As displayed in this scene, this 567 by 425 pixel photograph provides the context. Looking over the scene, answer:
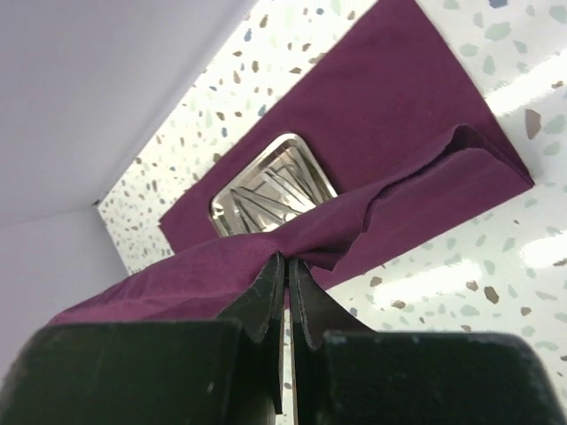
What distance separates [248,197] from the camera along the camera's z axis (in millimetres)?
557

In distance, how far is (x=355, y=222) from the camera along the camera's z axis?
6.17 inches

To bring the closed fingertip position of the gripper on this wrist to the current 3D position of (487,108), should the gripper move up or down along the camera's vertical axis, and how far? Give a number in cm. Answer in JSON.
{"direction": "up", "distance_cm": 12.4}

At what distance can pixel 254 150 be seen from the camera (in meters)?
0.525

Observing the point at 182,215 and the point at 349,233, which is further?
the point at 182,215

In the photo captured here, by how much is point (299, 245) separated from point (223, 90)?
444mm

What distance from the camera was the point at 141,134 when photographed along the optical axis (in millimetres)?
670

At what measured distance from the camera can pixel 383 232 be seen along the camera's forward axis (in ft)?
1.357

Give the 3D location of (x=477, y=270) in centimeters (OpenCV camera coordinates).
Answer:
(20.5, 5.8, 38.0)

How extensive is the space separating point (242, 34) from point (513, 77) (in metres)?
0.342

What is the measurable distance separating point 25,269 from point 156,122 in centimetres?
49.3

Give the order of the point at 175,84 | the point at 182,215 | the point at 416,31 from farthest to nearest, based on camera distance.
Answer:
the point at 182,215
the point at 175,84
the point at 416,31

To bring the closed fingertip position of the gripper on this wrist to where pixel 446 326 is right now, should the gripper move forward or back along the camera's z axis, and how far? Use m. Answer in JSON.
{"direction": "back", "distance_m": 0.116}

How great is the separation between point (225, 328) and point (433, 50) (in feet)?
1.282

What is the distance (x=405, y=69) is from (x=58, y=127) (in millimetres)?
500

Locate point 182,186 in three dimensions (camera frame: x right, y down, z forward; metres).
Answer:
(-0.202, -0.060, 0.654)

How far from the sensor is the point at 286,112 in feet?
1.546

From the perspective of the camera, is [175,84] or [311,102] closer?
[311,102]

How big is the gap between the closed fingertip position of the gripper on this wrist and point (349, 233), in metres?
0.031

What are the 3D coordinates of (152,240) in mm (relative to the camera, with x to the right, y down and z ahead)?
(-307, 50, 775)

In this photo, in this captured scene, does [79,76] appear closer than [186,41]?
Yes

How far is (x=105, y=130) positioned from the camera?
597mm

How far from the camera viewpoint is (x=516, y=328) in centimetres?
37.2

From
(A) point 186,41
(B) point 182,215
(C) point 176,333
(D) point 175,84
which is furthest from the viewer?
(B) point 182,215

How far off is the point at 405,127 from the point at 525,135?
0.114 metres

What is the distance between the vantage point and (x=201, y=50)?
515 millimetres

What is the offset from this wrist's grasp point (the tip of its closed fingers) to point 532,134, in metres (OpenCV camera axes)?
(0.225, -0.096, 0.170)
